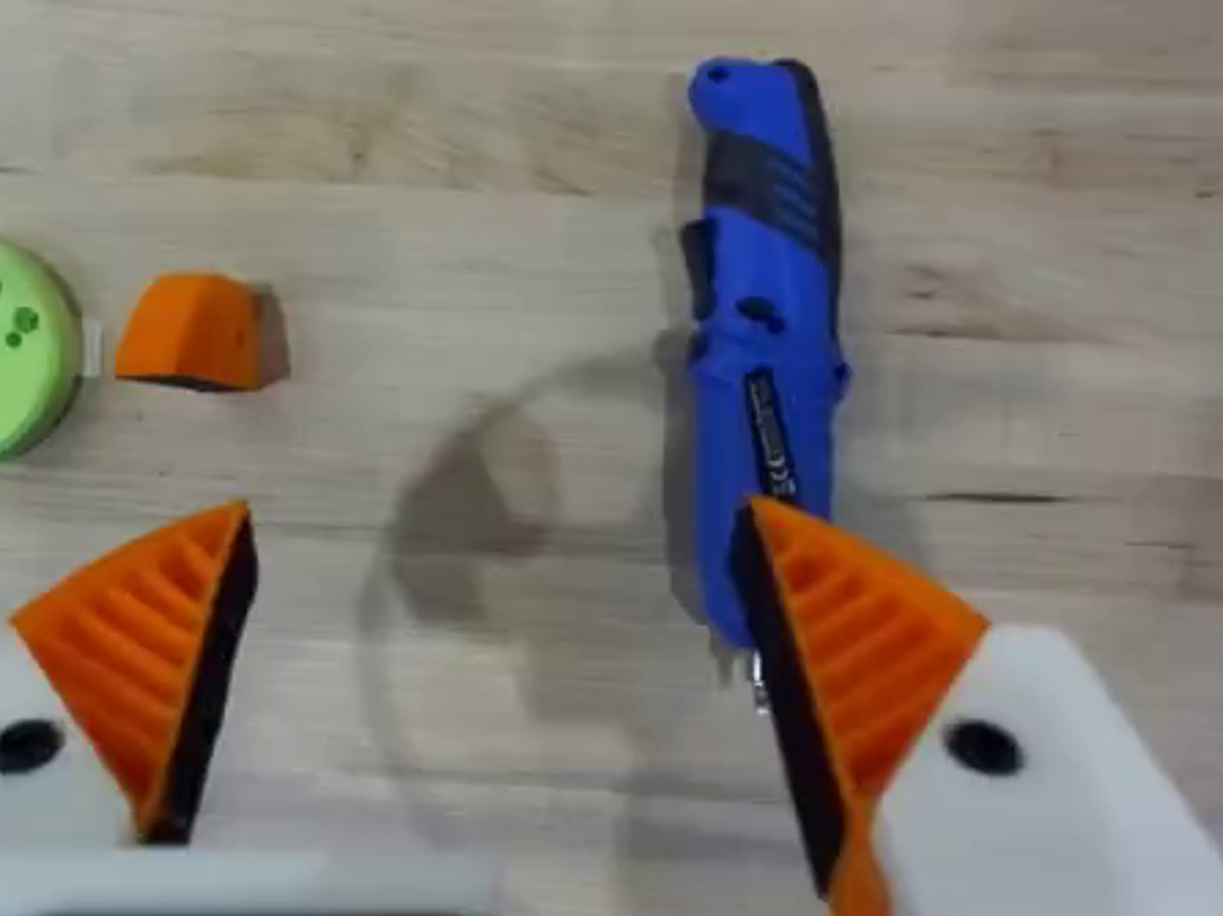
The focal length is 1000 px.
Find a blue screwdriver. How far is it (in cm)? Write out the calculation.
Position in the image: (760, 245)
Endpoints: (695, 355), (840, 348)
Span in the image = √((840 − 695)² + (355 − 348)²) = 145 px
Real span ≈ 4.9 cm
Distance = focal length × real span / span in the image = 1000 × 4.9 / 145 = 33.8 cm
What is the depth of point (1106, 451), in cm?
37.0
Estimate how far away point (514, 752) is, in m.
0.388
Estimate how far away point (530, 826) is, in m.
0.388
